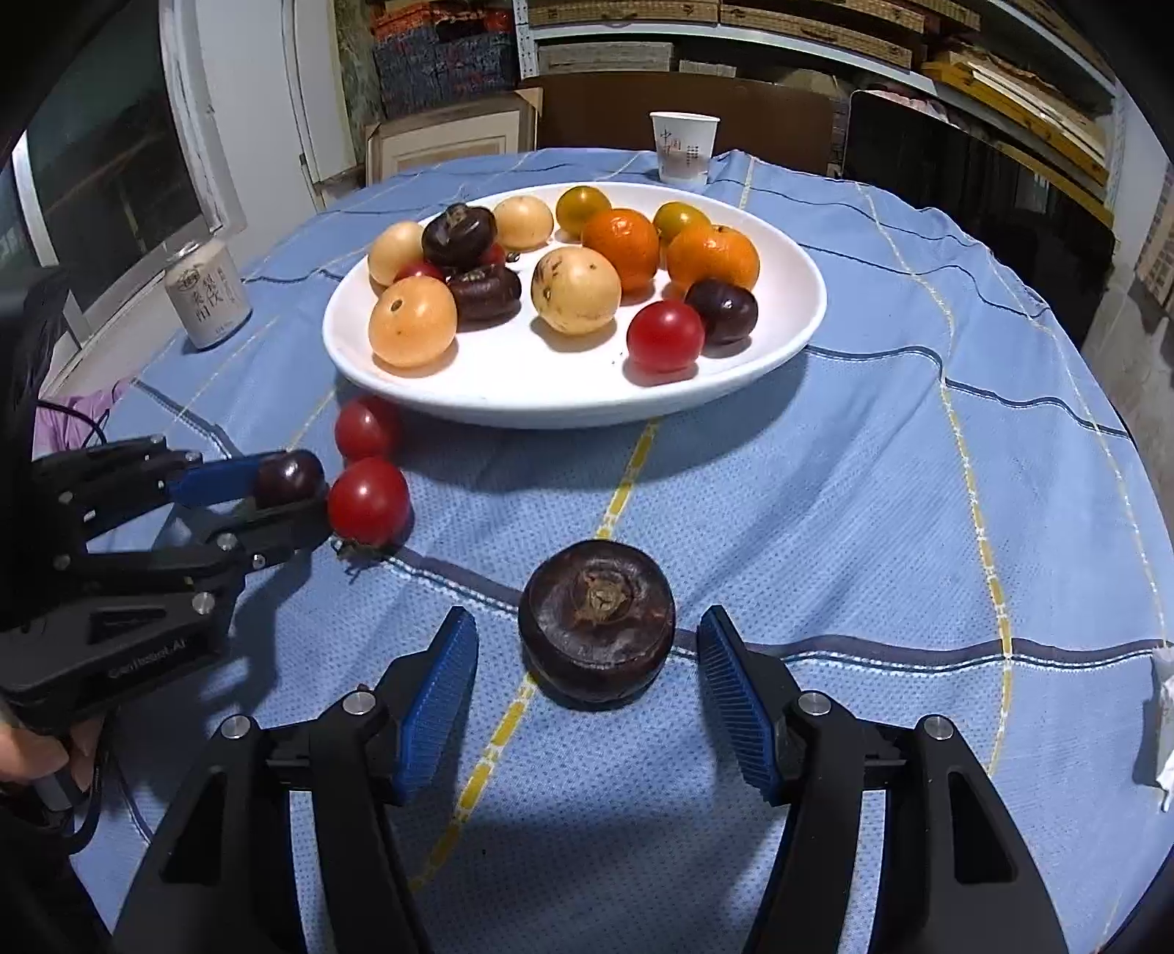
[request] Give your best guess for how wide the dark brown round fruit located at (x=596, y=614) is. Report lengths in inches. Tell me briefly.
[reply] Around 1.5 inches across.
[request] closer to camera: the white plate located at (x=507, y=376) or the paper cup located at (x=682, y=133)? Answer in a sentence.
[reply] The closer one is the white plate.
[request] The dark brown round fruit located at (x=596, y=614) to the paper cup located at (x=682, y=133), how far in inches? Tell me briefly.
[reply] Best guess: 18.4 inches.
